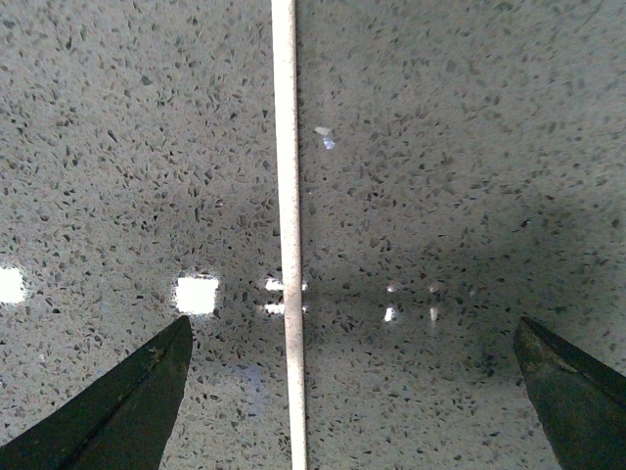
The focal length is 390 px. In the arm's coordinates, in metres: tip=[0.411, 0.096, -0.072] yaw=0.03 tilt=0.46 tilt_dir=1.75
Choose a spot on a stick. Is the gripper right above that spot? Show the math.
Stick: pixel (289, 235)
Where the gripper would land: (343, 303)
Gap right in the picture ≈ -0.017 m
Gap up in the picture ≈ 0.022 m
Picture right, in the arm's axes = (cos(yaw), sin(yaw)) = (cos(0.03), sin(0.03)) = (1.000, 0.030)
Picture up, in the arm's axes = (-sin(yaw), cos(yaw)) = (-0.030, 1.000)
Move = gap right · picture right + gap up · picture up = -0.017 · (1.000, 0.030) + 0.022 · (-0.030, 1.000) = (-0.018, 0.021) m
New position = tip + move = (0.411, 0.096) + (-0.018, 0.021) = (0.393, 0.117) m
Distance to move = √((-0.018)² + 0.021²) = 0.028 m
Lined up (within 0.02 m)? 0.028 ≥ 0.02, so no
